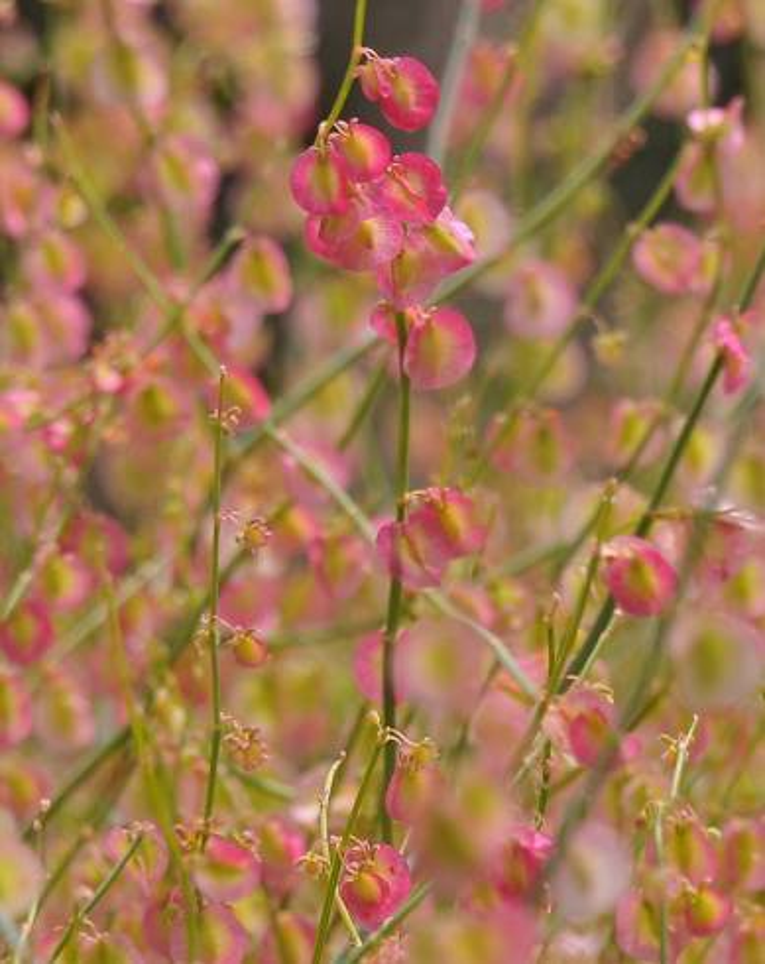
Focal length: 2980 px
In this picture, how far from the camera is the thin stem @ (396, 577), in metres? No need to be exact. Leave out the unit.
0.42

